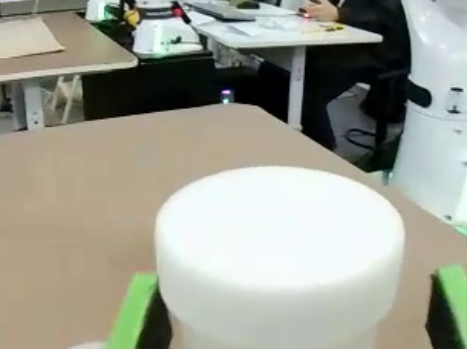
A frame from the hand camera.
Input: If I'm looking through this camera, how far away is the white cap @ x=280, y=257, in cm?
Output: Roughly 9.5 cm from the viewpoint.
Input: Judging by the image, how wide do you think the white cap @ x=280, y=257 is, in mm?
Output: 46 mm
